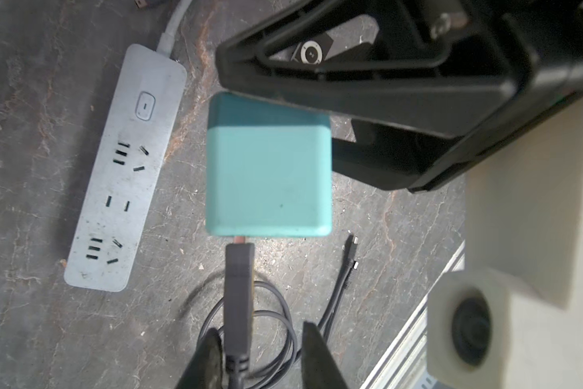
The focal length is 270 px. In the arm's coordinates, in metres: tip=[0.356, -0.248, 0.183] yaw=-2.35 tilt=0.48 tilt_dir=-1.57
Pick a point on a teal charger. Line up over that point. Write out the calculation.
Teal charger: pixel (268, 180)
Where the gripper would land: (196, 225)
Gap right in the picture ≈ 0.002 m
Gap up in the picture ≈ 0.054 m
Picture right, in the arm's axes = (cos(yaw), sin(yaw)) = (cos(-2.35), sin(-2.35)) = (-0.703, -0.711)
Picture up, in the arm's axes = (-sin(yaw), cos(yaw)) = (0.711, -0.703)
Move = gap right * picture right + gap up * picture up = 0.002 * (-0.703, -0.711) + 0.054 * (0.711, -0.703) = (0.037, -0.039) m
New position = tip + move = (0.356, -0.248) + (0.037, -0.039) = (0.393, -0.287) m
Length of the move = sqrt(0.037^2 + (-0.039)^2) = 0.054 m
Lined up to begin with (within 0.02 m)? 0.054 >= 0.02, so no
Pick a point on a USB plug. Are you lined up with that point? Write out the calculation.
USB plug: pixel (239, 288)
Where the gripper would land: (196, 225)
Gap right in the picture ≈ -0.008 m (measured in the arm's xy plane; from this camera angle, the point appears right of the landing spot)
Gap up in the picture ≈ 0.022 m (measured in the arm's xy plane; from this camera angle, the point appears below the landing spot)
Picture right, in the arm's axes = (cos(yaw), sin(yaw)) = (cos(-2.35), sin(-2.35)) = (-0.703, -0.711)
Picture up, in the arm's axes = (-sin(yaw), cos(yaw)) = (0.711, -0.703)
Move = gap right * picture right + gap up * picture up = -0.008 * (-0.703, -0.711) + 0.022 * (0.711, -0.703) = (0.021, -0.010) m
New position = tip + move = (0.356, -0.248) + (0.021, -0.010) = (0.377, -0.258) m
Length of the move = sqrt(0.021^2 + (-0.010)^2) = 0.023 m
Lined up (within 0.02 m)? 0.023 >= 0.02, so no
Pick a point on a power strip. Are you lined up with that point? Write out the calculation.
Power strip: pixel (124, 167)
Where the gripper would land: (196, 225)
Gap right in the picture ≈ -0.055 m
Gap up in the picture ≈ 0.054 m
Picture right, in the arm's axes = (cos(yaw), sin(yaw)) = (cos(-2.35), sin(-2.35)) = (-0.703, -0.711)
Picture up, in the arm's axes = (-sin(yaw), cos(yaw)) = (0.711, -0.703)
Move = gap right * picture right + gap up * picture up = -0.055 * (-0.703, -0.711) + 0.054 * (0.711, -0.703) = (0.077, 0.001) m
New position = tip + move = (0.356, -0.248) + (0.077, 0.001) = (0.433, -0.247) m
Length of the move = sqrt(0.077^2 + 0.001^2) = 0.077 m
Lined up (within 0.02 m)? 0.077 >= 0.02, so no
